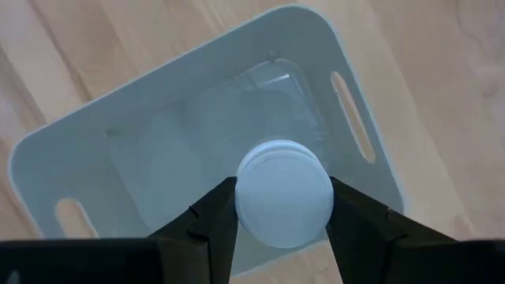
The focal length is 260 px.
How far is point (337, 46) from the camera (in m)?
0.12
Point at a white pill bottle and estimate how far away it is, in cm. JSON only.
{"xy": [284, 193], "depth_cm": 8.7}
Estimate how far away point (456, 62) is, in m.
0.20
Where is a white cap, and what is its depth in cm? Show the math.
Pixel: (284, 177)
Edges: (284, 140), (284, 248)
Apparent span = 248 - 140 = 108 px
True span ≈ 3.8 cm
Distance = focal length × true span / apparent span = 260 × 3.8 / 108 = 9.1 cm
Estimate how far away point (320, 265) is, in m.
0.22
